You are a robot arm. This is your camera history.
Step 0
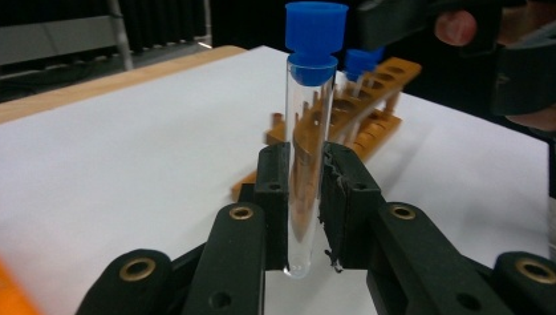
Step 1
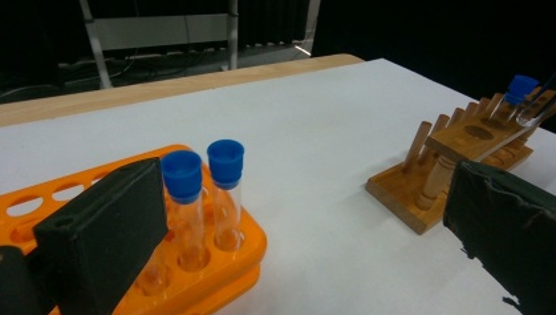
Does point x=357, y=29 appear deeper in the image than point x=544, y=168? yes
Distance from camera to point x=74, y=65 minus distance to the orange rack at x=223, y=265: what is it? The depth of point x=74, y=65 minus the depth of the orange rack at x=223, y=265 comes out to 167.7 cm.
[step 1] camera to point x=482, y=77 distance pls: The distance between the lens and point x=482, y=77 is 89.9 cm.
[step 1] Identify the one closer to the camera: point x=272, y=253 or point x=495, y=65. Out of point x=272, y=253 and point x=495, y=65, closest to the camera is point x=272, y=253.
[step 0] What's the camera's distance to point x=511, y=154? Point x=511, y=154 lies at roughly 35.9 cm from the camera.
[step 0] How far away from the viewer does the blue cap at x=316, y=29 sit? Looking through the camera, the blue cap at x=316, y=29 is about 6.2 cm away.
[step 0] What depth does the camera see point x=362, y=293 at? From where the picture was taken, point x=362, y=293 is about 19.7 cm away.
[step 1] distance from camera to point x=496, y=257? From the lens, point x=496, y=257 is about 6.8 cm away.
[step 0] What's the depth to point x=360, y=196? Point x=360, y=196 appears at a camera distance of 7.4 cm.
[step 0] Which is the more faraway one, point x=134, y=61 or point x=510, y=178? Of point x=134, y=61 and point x=510, y=178, the one sitting further away is point x=134, y=61.
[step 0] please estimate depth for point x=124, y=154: The range from the camera to point x=124, y=154 is 28.9 cm.
